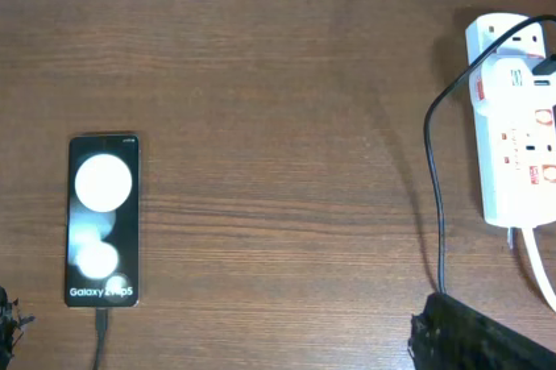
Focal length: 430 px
Question: How far away from the fingertips is the phone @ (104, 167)? I need it in cm.
Answer: 35.0 cm

